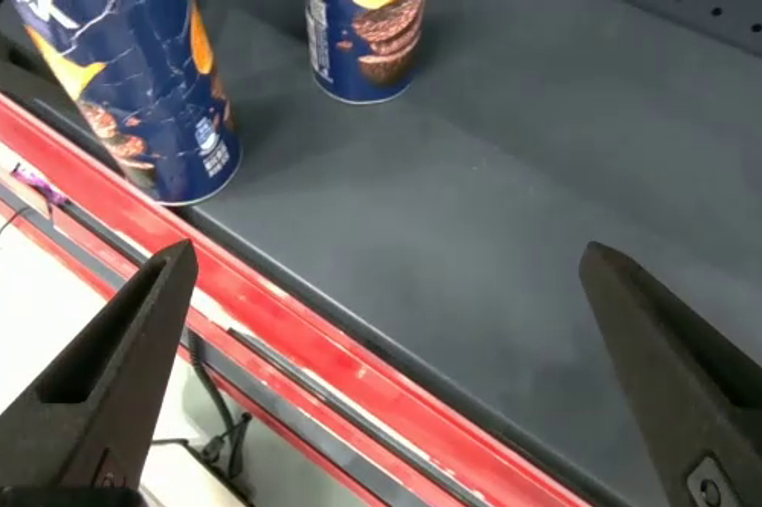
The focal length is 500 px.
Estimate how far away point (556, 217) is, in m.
0.24
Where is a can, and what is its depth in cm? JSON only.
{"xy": [365, 31], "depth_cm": 22.5}
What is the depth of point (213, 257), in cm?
24.5
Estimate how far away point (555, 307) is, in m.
0.22
